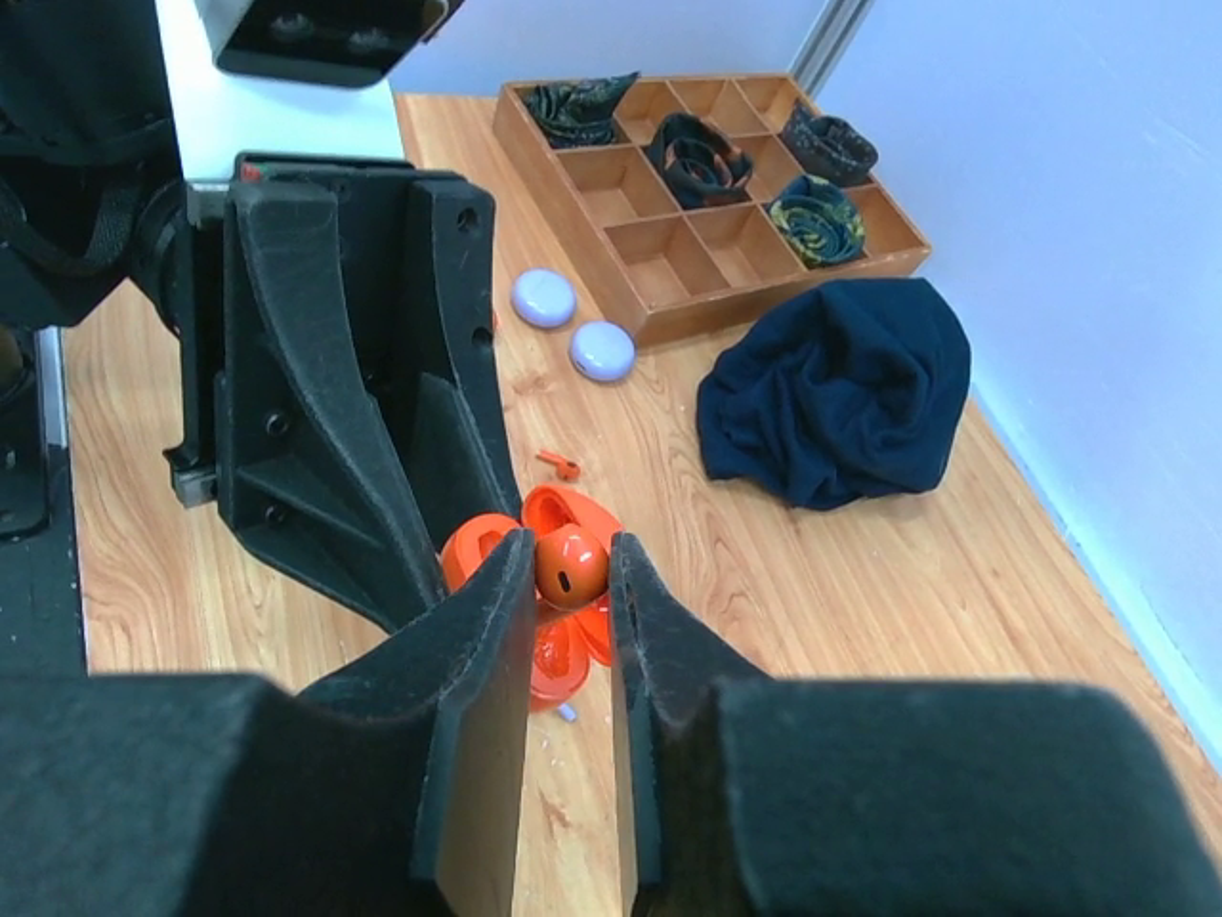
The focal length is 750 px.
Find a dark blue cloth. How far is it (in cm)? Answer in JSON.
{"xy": [833, 405], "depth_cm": 52.2}
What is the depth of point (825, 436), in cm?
52.2
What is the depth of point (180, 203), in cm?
22.0
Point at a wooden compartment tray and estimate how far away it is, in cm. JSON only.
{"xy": [673, 272], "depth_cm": 64.5}
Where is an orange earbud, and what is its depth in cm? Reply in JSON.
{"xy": [569, 558], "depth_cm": 14.2}
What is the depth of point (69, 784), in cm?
3.1
